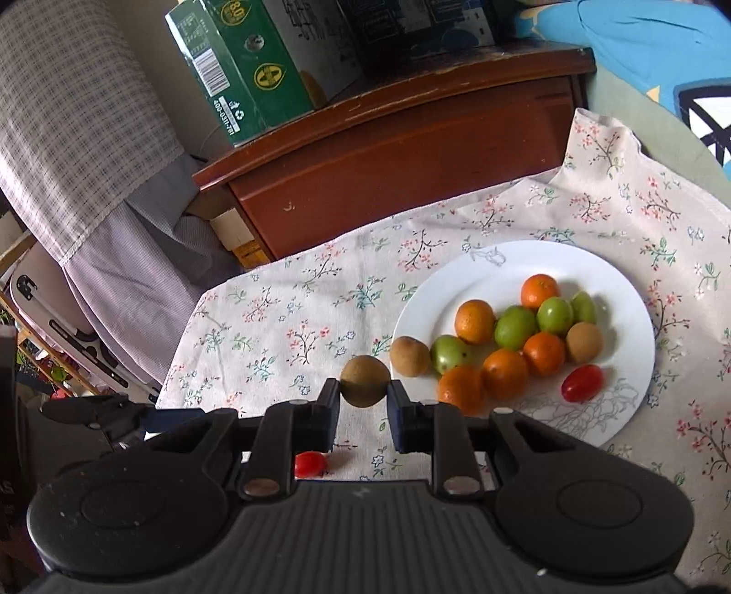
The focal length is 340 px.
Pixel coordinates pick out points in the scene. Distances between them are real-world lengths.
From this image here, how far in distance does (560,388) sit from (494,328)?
6.5cm

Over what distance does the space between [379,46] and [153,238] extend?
0.52m

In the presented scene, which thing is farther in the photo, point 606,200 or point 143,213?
point 143,213

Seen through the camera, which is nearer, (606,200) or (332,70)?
(606,200)

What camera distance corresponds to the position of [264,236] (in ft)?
1.44

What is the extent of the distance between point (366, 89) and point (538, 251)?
241mm

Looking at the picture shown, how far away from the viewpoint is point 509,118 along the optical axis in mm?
305

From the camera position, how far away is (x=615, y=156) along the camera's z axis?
25.5 cm

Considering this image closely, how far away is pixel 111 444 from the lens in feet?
0.48

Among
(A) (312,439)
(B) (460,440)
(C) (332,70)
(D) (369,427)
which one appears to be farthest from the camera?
(C) (332,70)

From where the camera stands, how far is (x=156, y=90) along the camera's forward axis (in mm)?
564

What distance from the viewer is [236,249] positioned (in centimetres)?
61.5

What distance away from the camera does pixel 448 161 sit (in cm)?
35.2

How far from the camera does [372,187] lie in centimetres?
38.2

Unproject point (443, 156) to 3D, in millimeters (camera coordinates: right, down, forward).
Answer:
(93, -169, 349)

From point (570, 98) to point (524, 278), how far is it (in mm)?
231

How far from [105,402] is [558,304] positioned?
1.064ft

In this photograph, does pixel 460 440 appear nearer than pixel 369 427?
Yes

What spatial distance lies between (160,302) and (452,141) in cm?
57.4

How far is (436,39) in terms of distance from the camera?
0.41m

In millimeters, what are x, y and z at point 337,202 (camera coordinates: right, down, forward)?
(-28, -127, 399)

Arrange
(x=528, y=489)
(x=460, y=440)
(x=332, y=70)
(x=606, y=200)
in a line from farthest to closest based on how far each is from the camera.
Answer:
1. (x=332, y=70)
2. (x=606, y=200)
3. (x=460, y=440)
4. (x=528, y=489)

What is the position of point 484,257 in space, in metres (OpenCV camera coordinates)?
(0.113, -0.045, 0.293)
